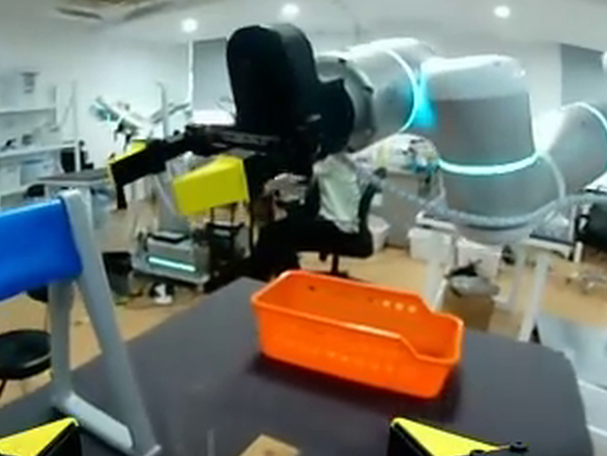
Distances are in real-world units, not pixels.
What's the length of the vector from the point at (215,361) to the point at (2,32)? Answer in a sentence. -> That's roughly 496.6cm.
Distance, the point at (397,261) to the point at (568,373)? Tell me briefly. -> Estimated: 306.2cm.
Could you check if the point at (42,72) is closer to the camera than 800cm? Write 1 for yes and 0 for no. -> 1
Which of the point at (397,261) and the point at (560,184) is the camera farther from? Answer in a sentence. -> The point at (397,261) is the more distant one.
What's the depth to the point at (148,160)? Tell me briefly. -> 29.1cm, roughly.
Please report the distance between the lens and the point at (568,373). Answer in a sentence. -> I'd estimate 58.1cm.
Distance of the point at (215,361) from the lens? Tell me briefly. -> 57.3cm, roughly.
If I drew a straight line from the point at (42,72) to the point at (560,184), how long would it be? Answer in a sentence. -> It's about 526.7cm.
